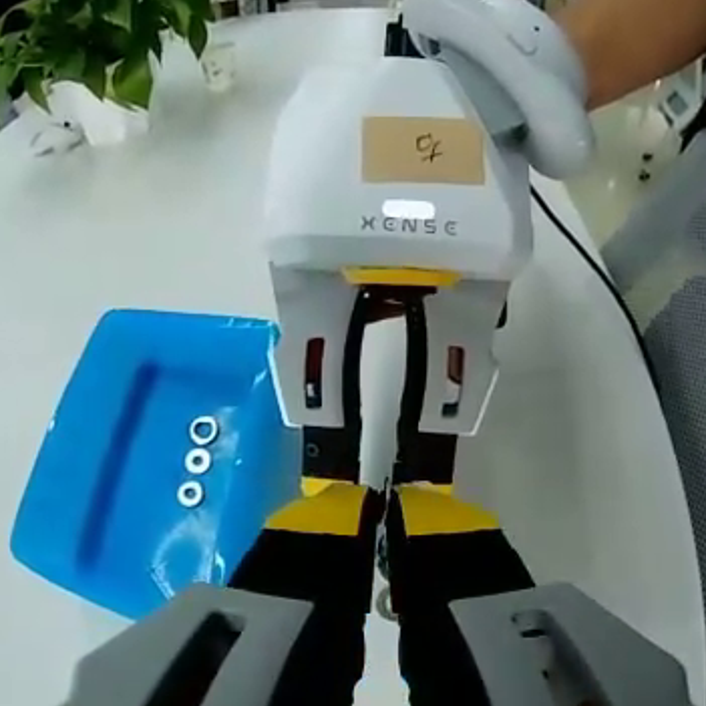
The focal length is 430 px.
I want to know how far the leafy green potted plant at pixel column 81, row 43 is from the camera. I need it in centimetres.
It's roughly 35.8 cm from the lens.
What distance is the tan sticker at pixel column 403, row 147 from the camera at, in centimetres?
About 8.3 cm.
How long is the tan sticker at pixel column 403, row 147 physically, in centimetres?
Roughly 2.5 cm.
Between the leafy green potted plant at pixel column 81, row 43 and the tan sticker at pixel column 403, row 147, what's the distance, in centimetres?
They're about 54.1 cm apart.
